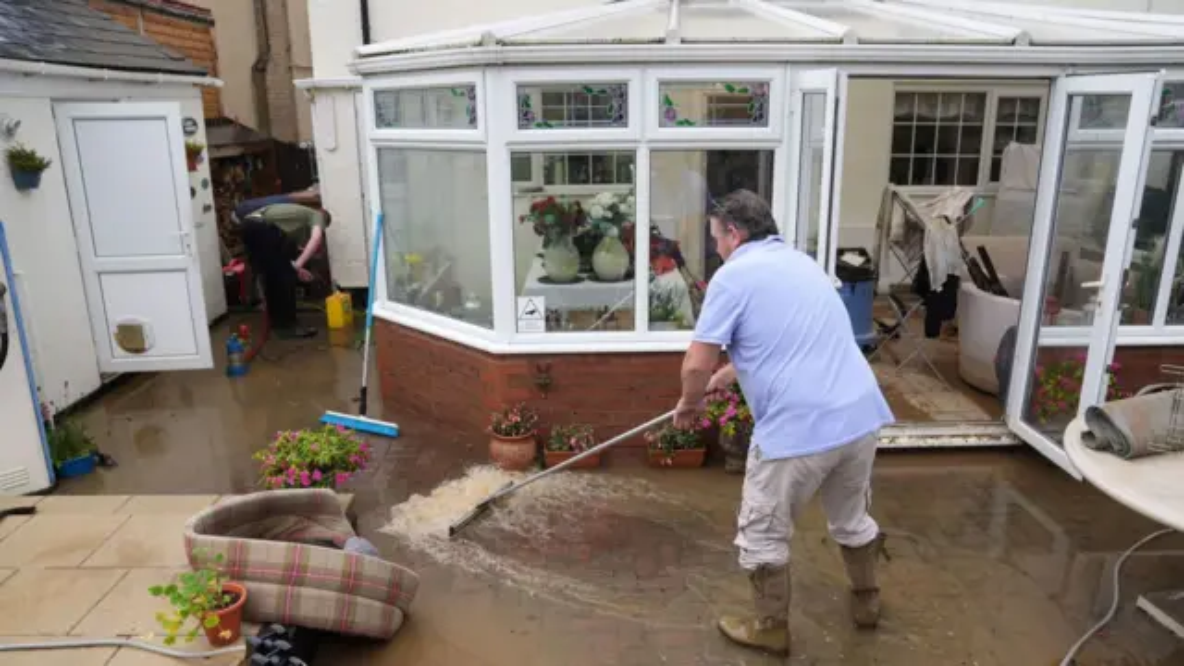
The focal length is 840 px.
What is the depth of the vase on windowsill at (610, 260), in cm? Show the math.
Opposite edges: (608, 233), (608, 282)
Actual size: about 32.8 cm
Apparent size = 282 - 233 = 49 px
Distance from the camera = focal length * actual size / apparent size = 840 * 32.8 / 49 = 562.3 cm
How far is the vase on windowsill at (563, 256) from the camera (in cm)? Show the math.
Opposite edges: (562, 236), (562, 283)
Actual size: about 31.6 cm
Apparent size = 283 - 236 = 47 px
Distance from the camera = focal length * actual size / apparent size = 840 * 31.6 / 47 = 564.8 cm
